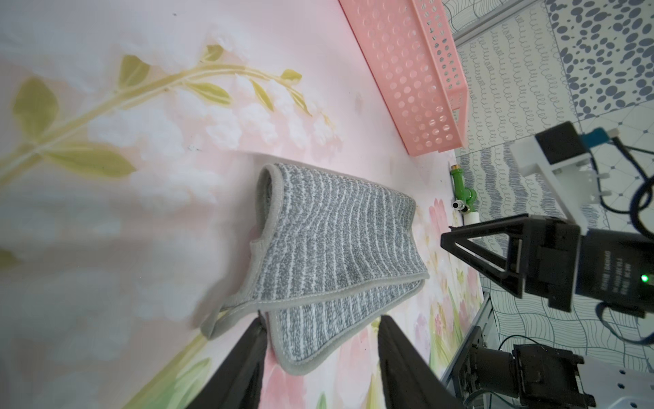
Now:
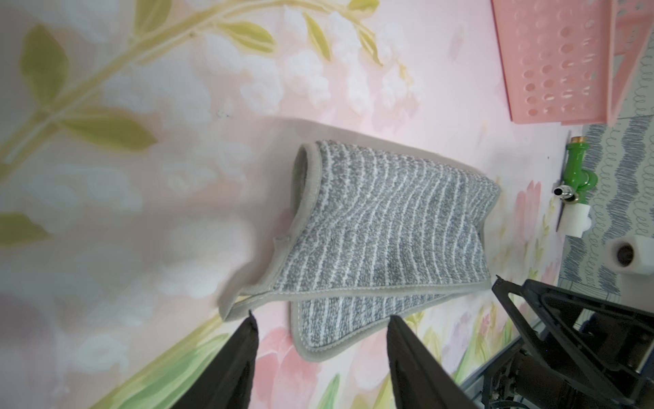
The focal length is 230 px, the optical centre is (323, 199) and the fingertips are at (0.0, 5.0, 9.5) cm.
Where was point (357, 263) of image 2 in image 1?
[321, 270]
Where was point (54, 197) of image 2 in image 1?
[32, 222]
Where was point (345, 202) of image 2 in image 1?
[304, 207]
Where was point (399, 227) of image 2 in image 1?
[349, 235]
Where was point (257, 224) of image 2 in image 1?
[228, 242]
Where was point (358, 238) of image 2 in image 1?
[318, 246]
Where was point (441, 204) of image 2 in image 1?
[376, 214]
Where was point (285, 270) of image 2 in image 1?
[261, 278]
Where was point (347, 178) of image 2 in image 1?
[303, 187]
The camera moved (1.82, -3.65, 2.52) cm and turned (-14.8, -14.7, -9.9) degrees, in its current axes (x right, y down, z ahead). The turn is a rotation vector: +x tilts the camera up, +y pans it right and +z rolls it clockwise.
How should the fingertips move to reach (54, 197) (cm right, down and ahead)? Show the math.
Same point in image 1: (32, 222)
Lens distortion: small
Without the rotation = (32, 222) rotated by (14.8, 14.7, 9.9) degrees = (149, 128)
Disparity in x = 149 - 54 = 95 px
Pixels from centre = 149 - 323 = -174 px
Depth = (focal length · move right - pixels from centre · move ahead) / disparity = (230 · 1.82 - (-174) · 2.52) / 95 = (418.6 - (-438.48)) / 95 = 857.08 / 95 = 9.0 cm
Right of the camera = (x - centre x) · depth / focal length = (54 - 323) · 9.0 / 230 = -10.5 cm
Down from the camera = (y - centre y) · depth / focal length = (197 - 199) · 9.0 / 230 = -0.1 cm
Offset = (right, down, depth) - fingertips = (-10.5, -0.1, 9.0) - (0.0, 5.0, 9.5) = (-10.5, -5.1, -0.5) cm
Is that point where the fingertips would close? no
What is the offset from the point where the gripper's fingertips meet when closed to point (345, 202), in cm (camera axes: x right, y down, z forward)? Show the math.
Same point in image 1: (304, 207)
Lens distortion: small
Without the rotation = (304, 207) rotated by (14.8, 14.7, 9.9) degrees = (368, 148)
Disparity in y = 148 - 202 = -54 px
Pixels from centre = 148 - 199 = -51 px
Depth = (focal length · move down - pixels from centre · move ahead) / disparity = (230 · (-3.65) - (-51) · 2.52) / (-54) = (-839.5 - (-128.52)) / (-54) = -710.98 / (-54) = 13.2 cm
Right of the camera = (x - centre x) · depth / focal length = (345 - 323) · 13.2 / 230 = 1.3 cm
Down from the camera = (y - centre y) · depth / focal length = (202 - 199) · 13.2 / 230 = 0.2 cm
Offset = (right, down, depth) - fingertips = (1.3, 0.2, 13.2) - (0.0, 5.0, 9.5) = (1.3, -4.8, 3.7) cm
Is that point where the fingertips would close? no
